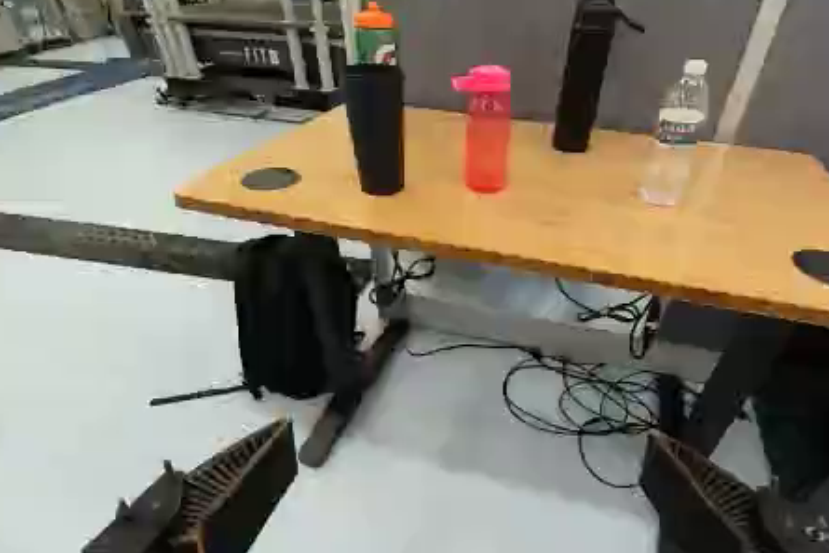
Input: How wide is the black tumbler @ (373, 86) from the gripper's point of view, in mm?
Output: About 73 millimeters
Input: closest to cam between the low black machine @ (172, 550) and the black tumbler @ (373, 86)?
Output: The low black machine
Input: depth from camera for the translucent pinkish-red bottle @ (485, 84)
In mm, please.
Output: About 610 millimeters
